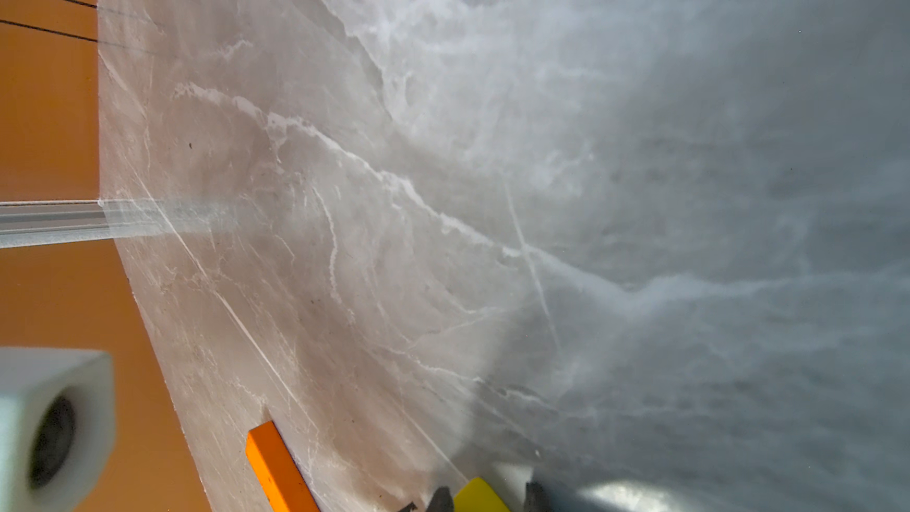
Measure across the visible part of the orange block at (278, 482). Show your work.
Physical size ≈ 2.4 cm
Edge pixels: (264, 490), (299, 472)
Size in the image = √((299 - 264)² + (490 - 472)²) = 39 px
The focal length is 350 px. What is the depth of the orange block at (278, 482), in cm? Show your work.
Depth = focal length · physical size / size in the image = 350 · 2.4 / 39 = 21.5 cm
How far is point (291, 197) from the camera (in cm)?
14.4
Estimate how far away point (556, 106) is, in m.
0.069
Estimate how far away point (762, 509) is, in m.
0.063
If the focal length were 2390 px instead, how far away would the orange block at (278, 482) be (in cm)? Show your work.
Depth = focal length · physical size / size in the image = 2390 · 2.4 / 39 = 147.1 cm
